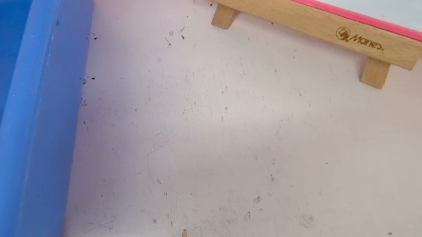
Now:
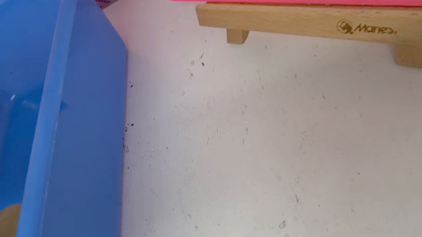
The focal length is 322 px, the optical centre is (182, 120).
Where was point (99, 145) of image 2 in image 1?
[68, 84]
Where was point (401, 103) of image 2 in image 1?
[362, 113]
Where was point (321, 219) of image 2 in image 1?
[293, 198]
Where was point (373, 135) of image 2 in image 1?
[340, 134]
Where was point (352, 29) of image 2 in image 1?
[348, 38]
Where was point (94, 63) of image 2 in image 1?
out of view
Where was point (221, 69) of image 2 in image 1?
[202, 46]
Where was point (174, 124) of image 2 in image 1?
[146, 88]
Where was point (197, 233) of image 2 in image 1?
[166, 200]
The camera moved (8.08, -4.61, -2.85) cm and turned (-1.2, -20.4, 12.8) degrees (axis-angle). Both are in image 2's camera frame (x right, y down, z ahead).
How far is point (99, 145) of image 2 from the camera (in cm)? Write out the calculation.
In image 1: (68, 84)
Lens distortion: small
With the camera's turn undone = (68, 84) rotated by (1.2, 20.4, -12.8) degrees = (181, 92)
Shift in x = 181 - 99 = 82 px
Pixels from centre = 181 - 182 = -1 px
Depth = (focal length · move right - pixels from centre · move ahead) / shift = (322 · 8.08 - (-1) · (-2.85)) / 82 = (2601.76 - 2.85) / 82 = 2598.91 / 82 = 31.7 cm
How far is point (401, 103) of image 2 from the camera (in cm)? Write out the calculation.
In image 1: (362, 113)
Lens distortion: small
With the camera's turn undone = (362, 113) rotated by (1.2, 20.4, -12.8) degrees = (550, 33)
Shift in x = 550 - 401 = 149 px
Pixels from centre = 550 - 182 = 368 px
Depth = (focal length · move right - pixels from centre · move ahead) / shift = (322 · 8.08 - 368 · (-2.85)) / 149 = (2601.76 - (-1048.8)) / 149 = 3650.56 / 149 = 24.5 cm
